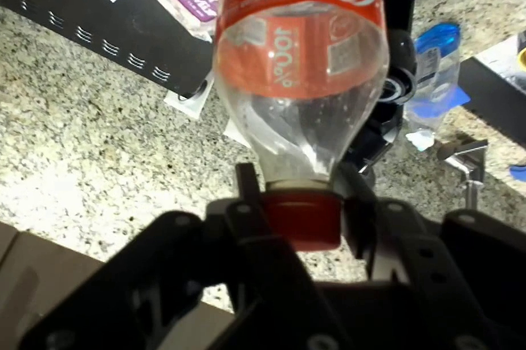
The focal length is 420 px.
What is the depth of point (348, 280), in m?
0.822
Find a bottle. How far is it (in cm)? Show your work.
Pixel: (301, 59)
Endpoints: (221, 98), (378, 98)
Size in the image = 378 - 221 = 157 px
Actual size: about 6.0 cm
Distance = focal length * actual size / size in the image = 420 * 6.0 / 157 = 16.1 cm
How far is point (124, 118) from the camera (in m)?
0.712
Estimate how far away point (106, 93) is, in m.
0.710
